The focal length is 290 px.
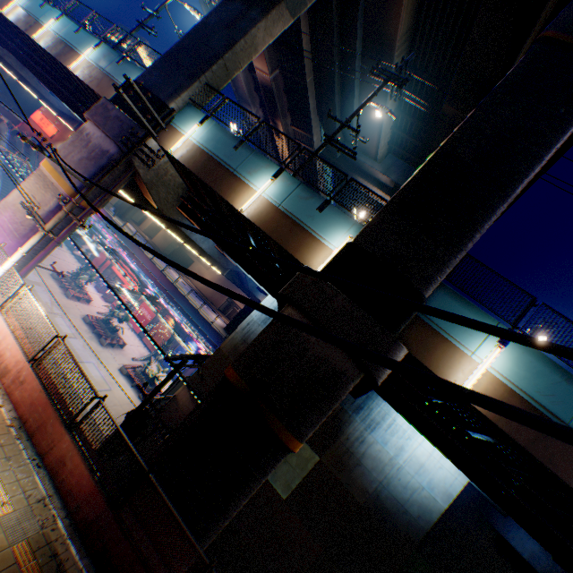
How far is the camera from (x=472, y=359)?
28.7 ft

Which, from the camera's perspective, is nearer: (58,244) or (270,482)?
(58,244)

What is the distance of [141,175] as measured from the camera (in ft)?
45.7

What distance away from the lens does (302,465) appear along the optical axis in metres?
16.6

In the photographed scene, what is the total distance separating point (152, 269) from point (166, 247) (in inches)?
1095

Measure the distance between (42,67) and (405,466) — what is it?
3891 centimetres

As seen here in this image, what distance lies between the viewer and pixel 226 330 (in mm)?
41906

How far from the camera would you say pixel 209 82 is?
46.5 ft

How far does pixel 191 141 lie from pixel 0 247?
851 cm

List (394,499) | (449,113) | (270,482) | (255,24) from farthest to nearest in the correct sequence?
(449,113) > (270,482) > (394,499) > (255,24)

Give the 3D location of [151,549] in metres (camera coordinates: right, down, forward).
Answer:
(-3.33, 6.50, 7.09)

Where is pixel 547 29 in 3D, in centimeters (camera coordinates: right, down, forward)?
(985, -968, 1081)

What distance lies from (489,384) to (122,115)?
18.3 m

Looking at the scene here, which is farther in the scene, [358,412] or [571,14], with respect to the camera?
[358,412]

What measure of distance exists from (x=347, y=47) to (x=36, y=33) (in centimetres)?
2039

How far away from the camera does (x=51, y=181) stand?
13.3 m

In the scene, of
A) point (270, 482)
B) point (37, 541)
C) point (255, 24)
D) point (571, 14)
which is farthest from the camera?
point (270, 482)

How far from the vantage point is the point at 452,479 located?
49.6 ft

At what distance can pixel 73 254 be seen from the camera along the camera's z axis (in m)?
39.3

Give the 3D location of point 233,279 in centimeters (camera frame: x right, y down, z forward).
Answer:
(-564, -71, 3036)

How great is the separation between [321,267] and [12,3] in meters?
29.8

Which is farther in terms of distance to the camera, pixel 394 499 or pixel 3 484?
pixel 394 499

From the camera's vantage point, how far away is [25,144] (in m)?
38.0
